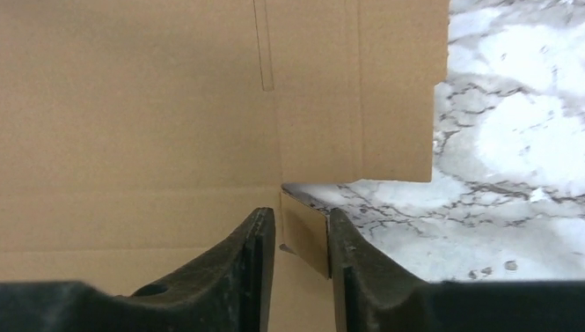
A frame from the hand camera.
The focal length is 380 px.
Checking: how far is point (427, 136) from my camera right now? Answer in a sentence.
It's 0.169 m away.
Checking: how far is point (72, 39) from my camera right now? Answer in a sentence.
It's 0.182 m away.
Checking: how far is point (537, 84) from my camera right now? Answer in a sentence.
It's 0.175 m away.
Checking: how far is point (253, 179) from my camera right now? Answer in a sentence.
It's 0.186 m away.
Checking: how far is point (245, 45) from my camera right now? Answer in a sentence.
It's 0.171 m away.
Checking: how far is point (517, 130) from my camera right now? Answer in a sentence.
It's 0.178 m away.
